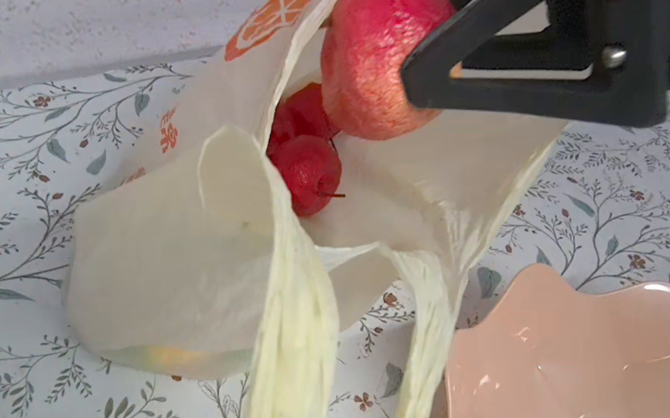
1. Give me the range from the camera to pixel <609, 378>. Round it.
15in.
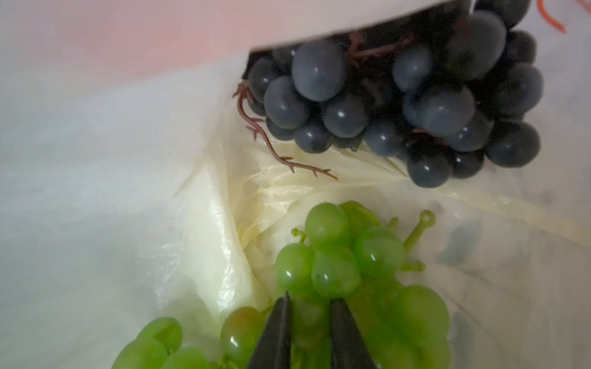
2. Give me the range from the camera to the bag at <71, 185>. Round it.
7in.
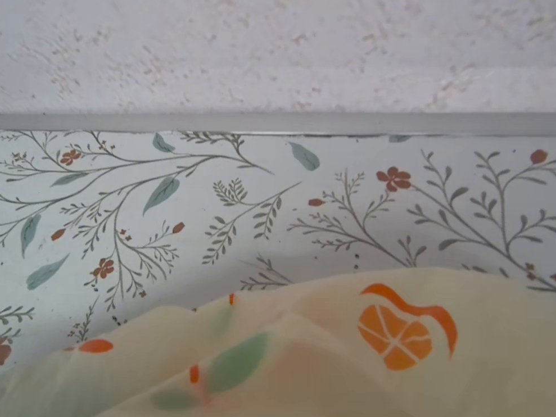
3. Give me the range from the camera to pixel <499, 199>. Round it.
9in.
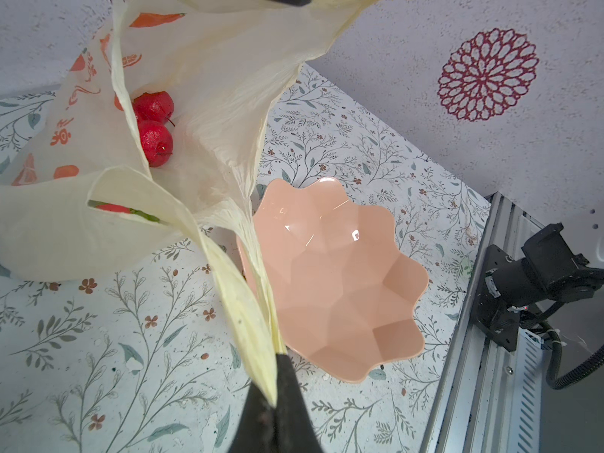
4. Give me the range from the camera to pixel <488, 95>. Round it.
24in.
